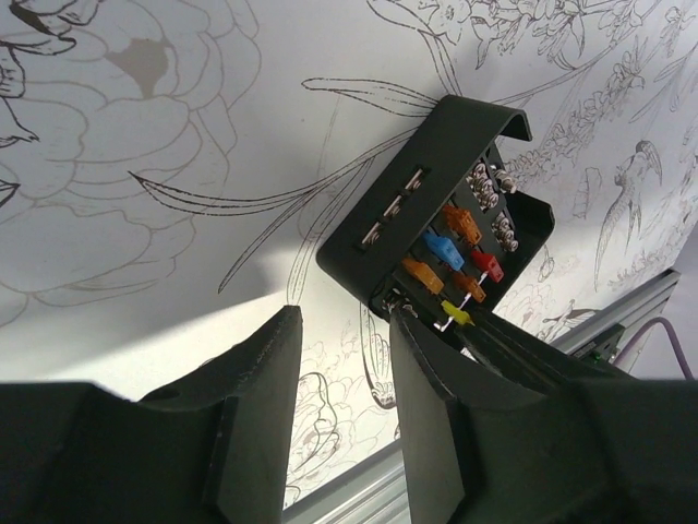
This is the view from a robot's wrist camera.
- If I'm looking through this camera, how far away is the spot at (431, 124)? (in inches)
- 6.4 inches
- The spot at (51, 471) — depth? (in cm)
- 3.2 centimetres
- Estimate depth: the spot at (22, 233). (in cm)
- 10.2 centimetres
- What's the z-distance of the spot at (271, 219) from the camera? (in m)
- 0.144 metres
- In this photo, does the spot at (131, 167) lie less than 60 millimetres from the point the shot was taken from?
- nope
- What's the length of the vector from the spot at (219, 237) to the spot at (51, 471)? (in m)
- 0.108 metres
